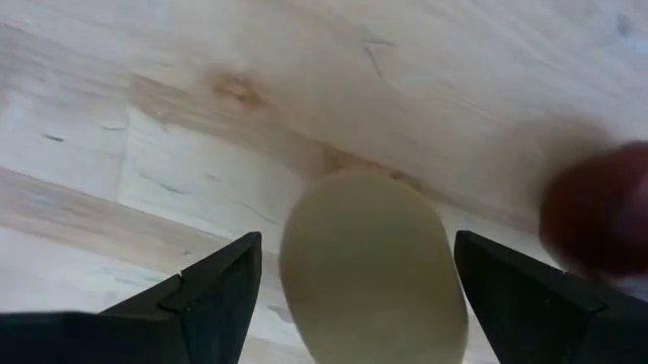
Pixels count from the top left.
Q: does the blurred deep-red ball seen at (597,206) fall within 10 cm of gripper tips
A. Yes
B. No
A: A. Yes
